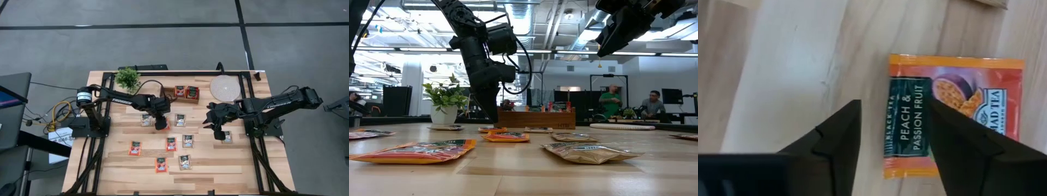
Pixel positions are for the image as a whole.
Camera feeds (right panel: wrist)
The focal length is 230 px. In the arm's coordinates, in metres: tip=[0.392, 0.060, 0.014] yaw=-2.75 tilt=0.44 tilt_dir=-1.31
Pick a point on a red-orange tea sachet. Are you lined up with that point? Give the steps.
Red-orange tea sachet: at (949, 89)
Where the gripper would land: (892, 108)
Gap right in the image ≈ 0.032 m
Gap up in the image ≈ 0.009 m
Image right, in the arm's axes = (cos(yaw), sin(yaw)) = (cos(-2.75), sin(-2.75)) = (-0.924, -0.382)
Image up, in the arm's axes = (-sin(yaw), cos(yaw)) = (0.382, -0.924)
Move = gap right × image right + gap up × image up = 0.032 × (-0.924, -0.382) + 0.009 × (0.382, -0.924) = (-0.026, -0.021) m
Goal = tip + move = (0.392, 0.060) + (-0.026, -0.021) = (0.366, 0.039) m
Distance to move = √((-0.026)² + (-0.021)²) = 0.033 m
Lined up (within 0.02 m)? 0.033 ≥ 0.02, so no
